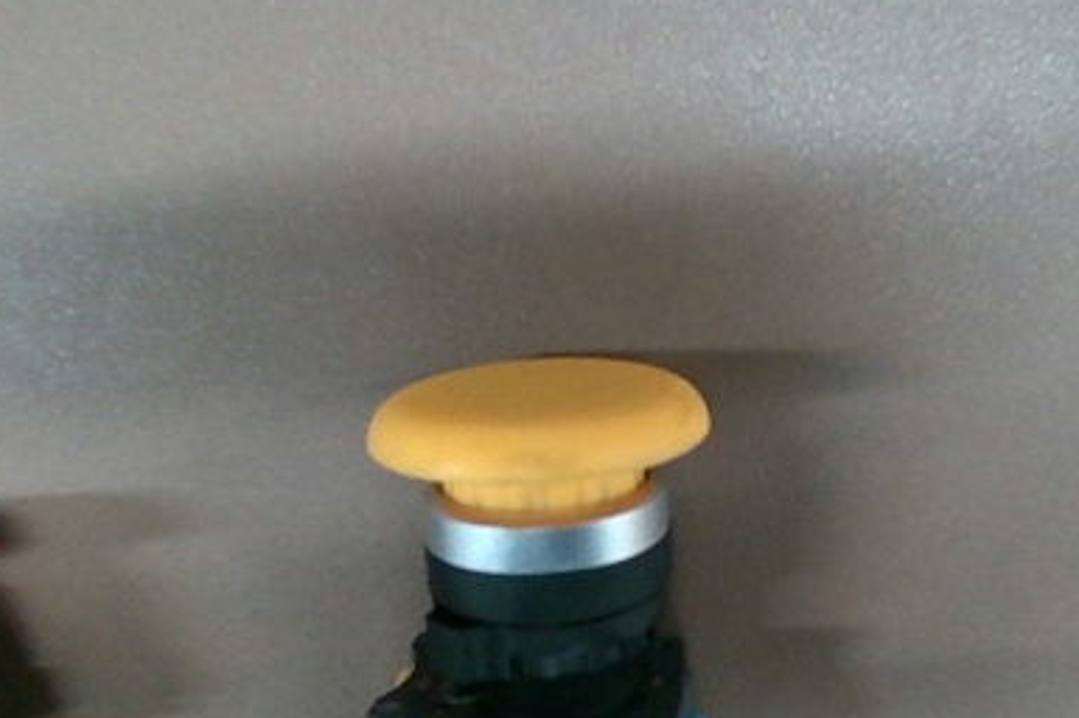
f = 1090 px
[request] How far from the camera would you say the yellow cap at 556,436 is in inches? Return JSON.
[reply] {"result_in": 4.8}
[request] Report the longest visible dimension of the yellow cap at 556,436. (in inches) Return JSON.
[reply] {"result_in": 1.5}
